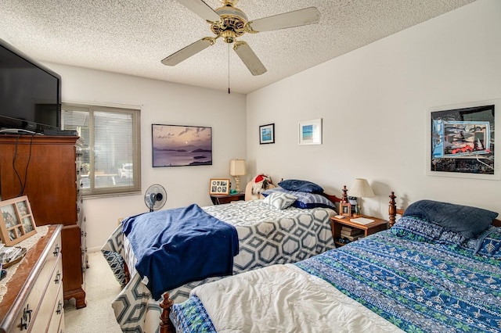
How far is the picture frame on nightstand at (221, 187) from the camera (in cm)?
443.8
